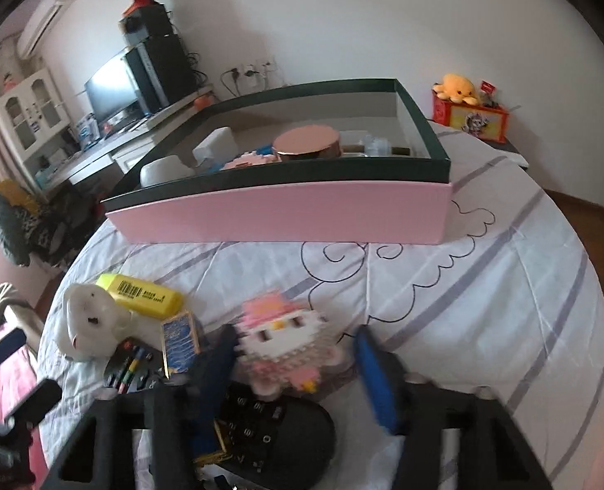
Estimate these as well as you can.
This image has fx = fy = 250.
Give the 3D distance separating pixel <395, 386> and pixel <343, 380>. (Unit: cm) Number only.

4

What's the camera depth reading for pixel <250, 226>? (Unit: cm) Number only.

17

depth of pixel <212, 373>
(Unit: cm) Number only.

8

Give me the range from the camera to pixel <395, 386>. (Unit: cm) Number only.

7

